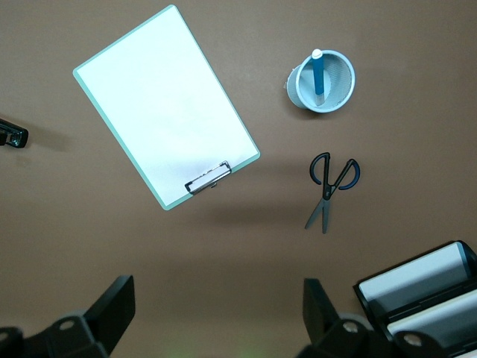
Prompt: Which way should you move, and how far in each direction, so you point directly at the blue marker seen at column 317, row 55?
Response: 12.2 cm to the right, 20.7 cm up

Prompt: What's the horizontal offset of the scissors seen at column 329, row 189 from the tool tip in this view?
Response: 18.9 cm to the right

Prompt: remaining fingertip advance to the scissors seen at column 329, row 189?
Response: ~40.3 cm

